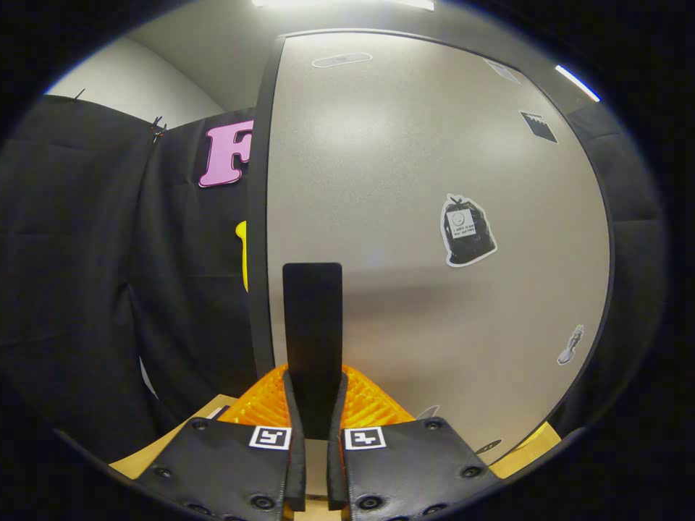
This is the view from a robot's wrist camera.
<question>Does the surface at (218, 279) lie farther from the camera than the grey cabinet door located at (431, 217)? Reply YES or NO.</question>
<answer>YES</answer>
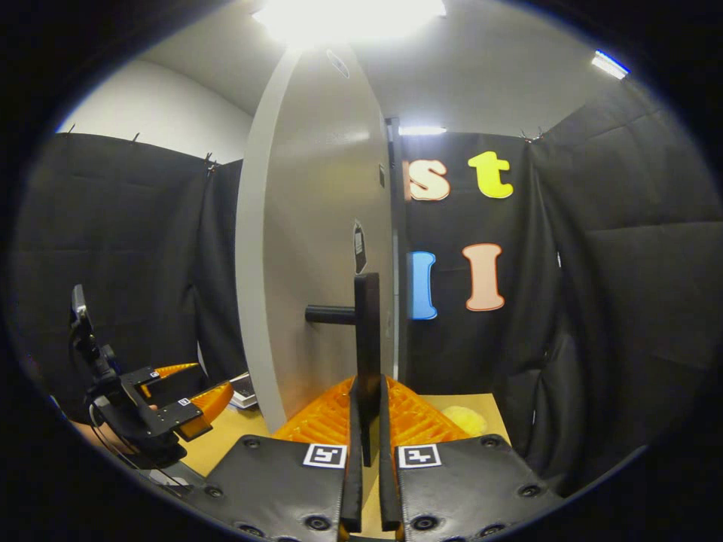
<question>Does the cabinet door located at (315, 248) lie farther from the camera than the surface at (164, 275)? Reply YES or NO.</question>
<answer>NO</answer>
